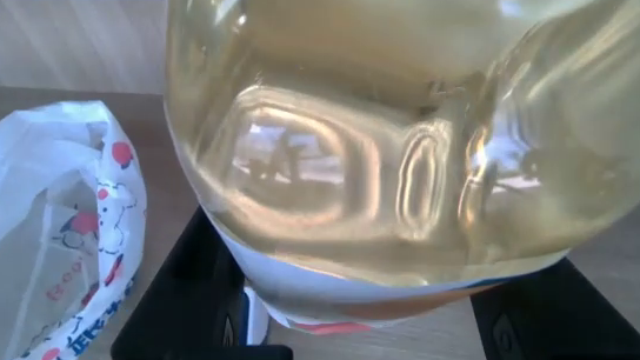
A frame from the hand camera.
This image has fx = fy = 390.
Let me know the depth of the surface at [86, 117]. Answer in cm. Return JSON. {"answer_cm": 41.0}
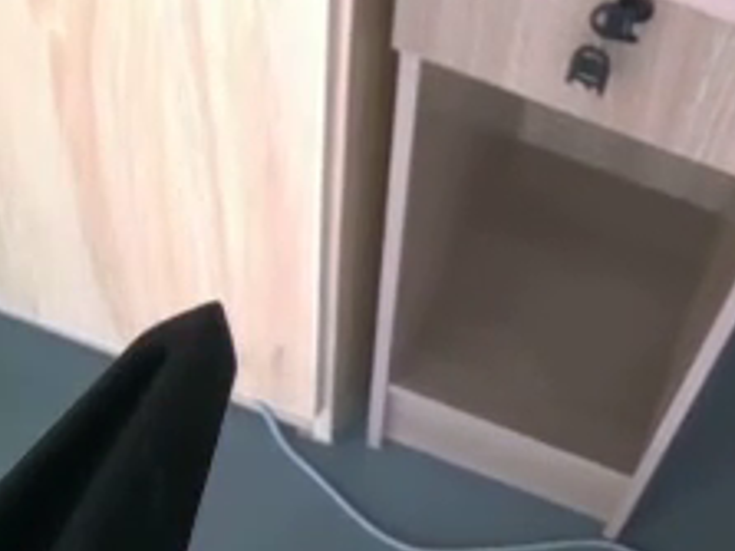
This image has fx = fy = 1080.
Let me know the depth of the surface at [621, 450]. Answer in cm. Return JSON. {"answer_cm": 104.8}
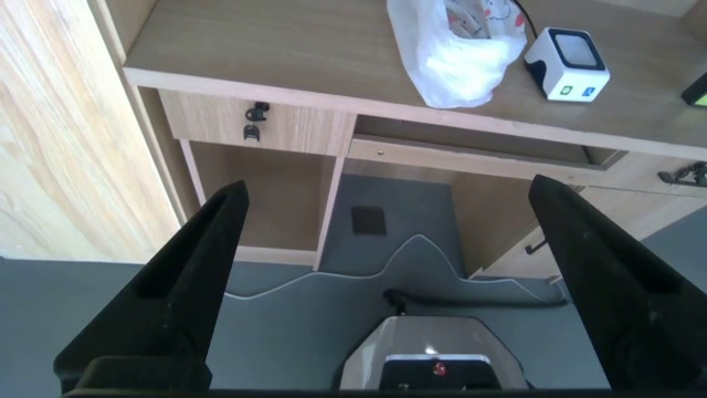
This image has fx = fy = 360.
Let me know the depth of the surface at [90, 66]. Answer in cm. Return JSON. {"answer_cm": 47.4}
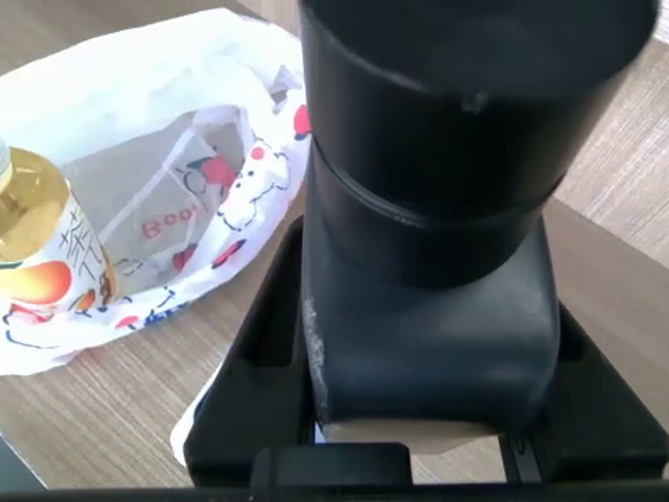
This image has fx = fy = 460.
Let me know the depth of the surface at [666, 321]. Answer in cm. Return JSON. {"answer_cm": 40.8}
